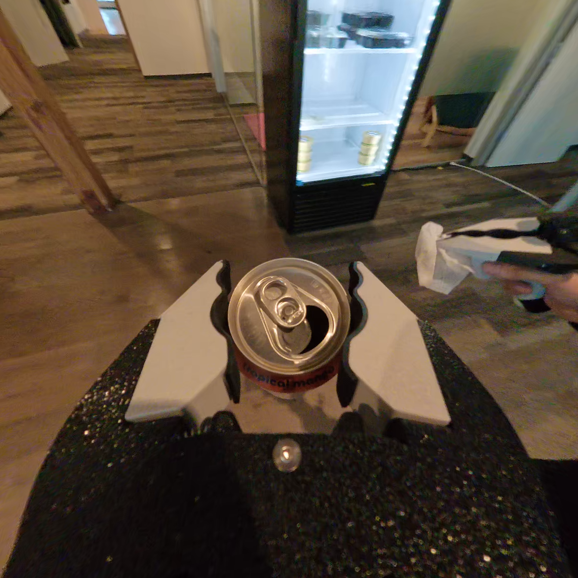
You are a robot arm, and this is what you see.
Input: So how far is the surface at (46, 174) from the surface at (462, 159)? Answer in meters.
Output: The Euclidean distance from the surface at (46, 174) to the surface at (462, 159) measures 4.46 meters.
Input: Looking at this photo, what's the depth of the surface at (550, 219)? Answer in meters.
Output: As far as I can tell, the surface at (550, 219) is 0.27 meters from the camera.
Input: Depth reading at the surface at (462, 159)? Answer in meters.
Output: The distance between the lens and the surface at (462, 159) is 2.82 meters.
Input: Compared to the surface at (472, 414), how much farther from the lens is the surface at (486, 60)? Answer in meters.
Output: Subtracting the depth of the surface at (472, 414) from that of the surface at (486, 60) gives 2.06 meters.
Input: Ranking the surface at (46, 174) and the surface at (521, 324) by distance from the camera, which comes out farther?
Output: Comparing the surface at (46, 174) with the surface at (521, 324), the object at greater depth is the surface at (46, 174).
